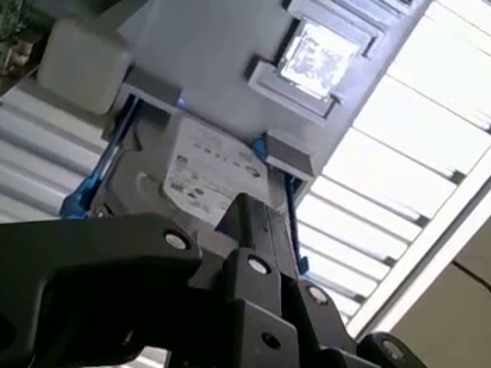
* **sensor-to-white label at pixel <213, 167> distance (centimetres):** 30.6
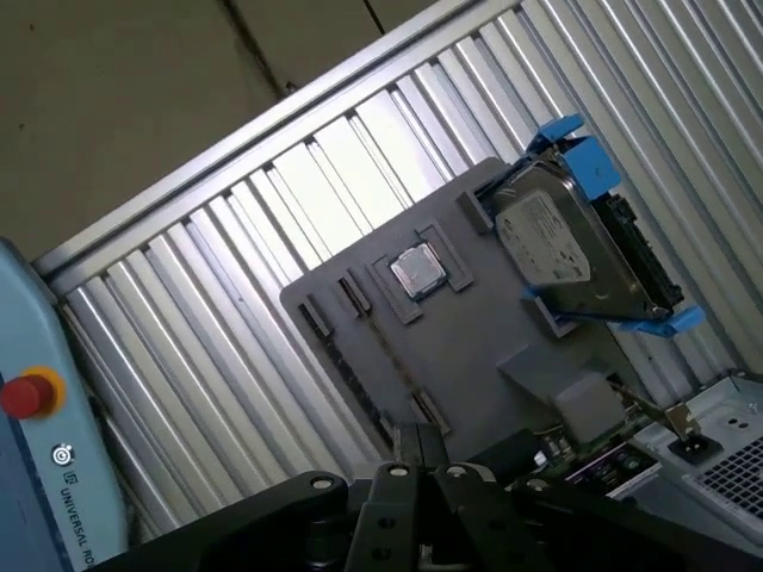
* **sensor-to-square silver processor chip distance (centimetres):** 36.0
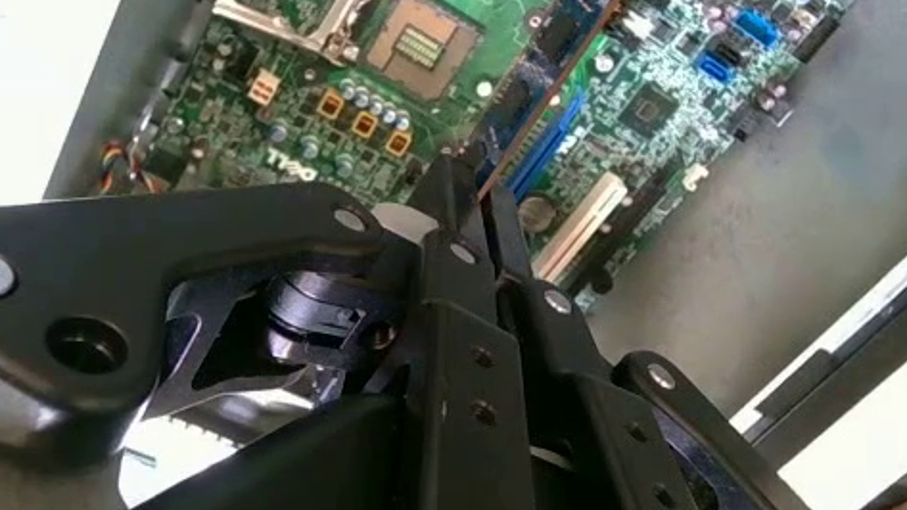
* **sensor-to-processor chip at pixel <422, 43> distance (centimetres):** 34.4
